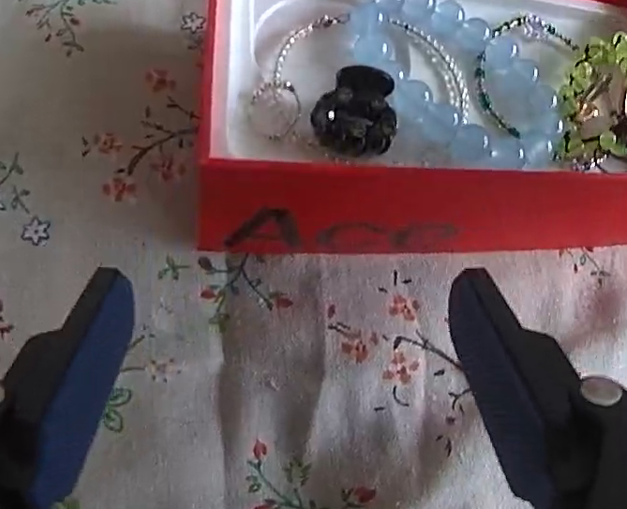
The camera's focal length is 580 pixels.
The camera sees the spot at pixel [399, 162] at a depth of 0.158m.
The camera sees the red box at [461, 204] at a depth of 0.156m.
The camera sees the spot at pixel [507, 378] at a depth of 0.088m.
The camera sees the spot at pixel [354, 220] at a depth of 0.160m.
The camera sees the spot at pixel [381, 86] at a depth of 0.149m.
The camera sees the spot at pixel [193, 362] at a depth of 0.167m.
